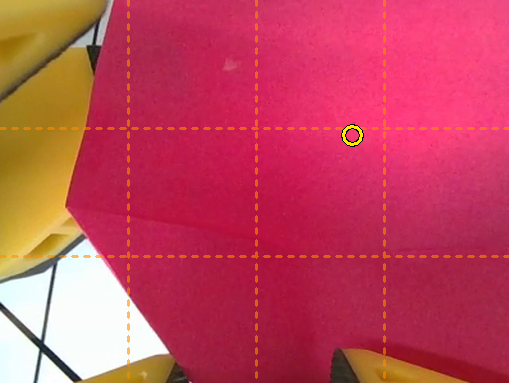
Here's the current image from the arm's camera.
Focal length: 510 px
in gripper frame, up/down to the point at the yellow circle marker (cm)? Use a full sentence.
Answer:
The up/down move of the end effector in its own frame that lines it up with the point at the yellow circle marker is 3.4 cm up.
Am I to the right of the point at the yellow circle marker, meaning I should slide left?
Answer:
no
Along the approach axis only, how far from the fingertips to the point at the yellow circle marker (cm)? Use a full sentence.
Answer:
Only counting the approach direction, the point at the yellow circle marker is forward of the fingertip plane by 3.6 cm.
